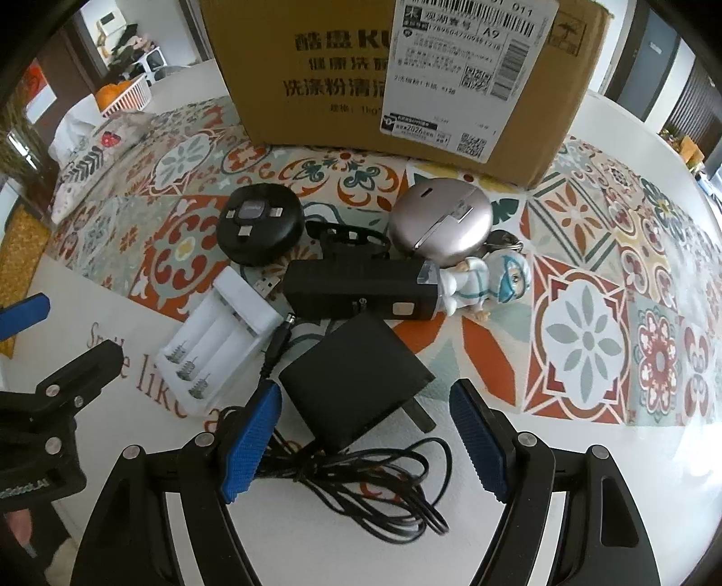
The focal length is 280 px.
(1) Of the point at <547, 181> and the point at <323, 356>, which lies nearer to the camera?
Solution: The point at <323, 356>
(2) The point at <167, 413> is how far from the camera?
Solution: Roughly 132 mm
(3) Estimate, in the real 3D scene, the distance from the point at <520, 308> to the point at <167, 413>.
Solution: Roughly 220 mm
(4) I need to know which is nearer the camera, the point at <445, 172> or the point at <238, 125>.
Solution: The point at <445, 172>
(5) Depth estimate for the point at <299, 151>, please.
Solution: Roughly 194 mm
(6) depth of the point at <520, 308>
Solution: Roughly 140 mm
